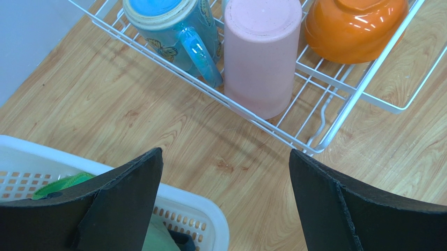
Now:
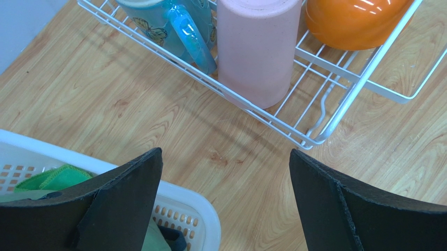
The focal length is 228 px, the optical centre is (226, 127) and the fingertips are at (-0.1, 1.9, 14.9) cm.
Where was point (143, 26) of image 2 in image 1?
[155, 45]
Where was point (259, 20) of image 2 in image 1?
[263, 44]
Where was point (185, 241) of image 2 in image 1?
[194, 244]
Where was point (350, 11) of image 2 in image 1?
[346, 28]
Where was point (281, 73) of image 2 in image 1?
[283, 88]
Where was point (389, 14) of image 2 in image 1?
[382, 30]
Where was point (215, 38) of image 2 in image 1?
[221, 53]
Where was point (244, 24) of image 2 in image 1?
[249, 47]
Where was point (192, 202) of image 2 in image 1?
[202, 207]
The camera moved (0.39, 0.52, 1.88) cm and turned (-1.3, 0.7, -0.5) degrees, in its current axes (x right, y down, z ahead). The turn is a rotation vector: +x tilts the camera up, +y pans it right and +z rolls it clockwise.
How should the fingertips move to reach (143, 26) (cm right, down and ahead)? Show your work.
In image 1: (155, 45)
Lens distortion: small
Corrected for the turn = (155, 45) rotated by (1.3, -0.7, 0.5) degrees = (152, 38)
Shift in y = 38 - 26 = 12 px
Pixels from centre = 38 - 127 = -89 px
Depth = (focal length × move down - pixels from centre × move ahead) / shift = (228 × 0.52 - (-89) × 1.88) / 12 = (118.56 - (-167.32)) / 12 = 285.88 / 12 = 23.8 cm
Right of the camera ≈ -8.8 cm
Down from the camera ≈ -10.7 cm
From the fingertips = (right, down, depth) - fingertips = (-8.8, -10.7, 23.8) - (-0.1, 1.9, 14.9) = (-8.7, -12.6, 8.9) cm
If I closed now, would that point be between the fingertips? no
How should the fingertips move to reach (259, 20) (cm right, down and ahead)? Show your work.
In image 1: (263, 44)
Lens distortion: small
Corrected for the turn = (263, 44) rotated by (1.3, -0.7, 0.5) degrees = (261, 39)
Shift in y = 39 - 20 = 19 px
Pixels from centre = 39 - 127 = -88 px
Depth = (focal length × move down - pixels from centre × move ahead) / shift = (228 × 0.52 - (-88) × 1.88) / 19 = (118.56 - (-165.44)) / 19 = 284 / 19 = 14.9 cm
Right of the camera = (x - centre x) × depth / focal length = (259 - 226) × 14.9 / 228 = 2.2 cm
Down from the camera = (y - centre y) × depth / focal length = (20 - 127) × 14.9 / 228 = -7.0 cm
From the fingertips = (right, down, depth) - fingertips = (2.2, -7.0, 14.9) - (-0.1, 1.9, 14.9) = (2.3, -8.9, 0.0) cm
If I closed now, would that point be between the fingertips? no
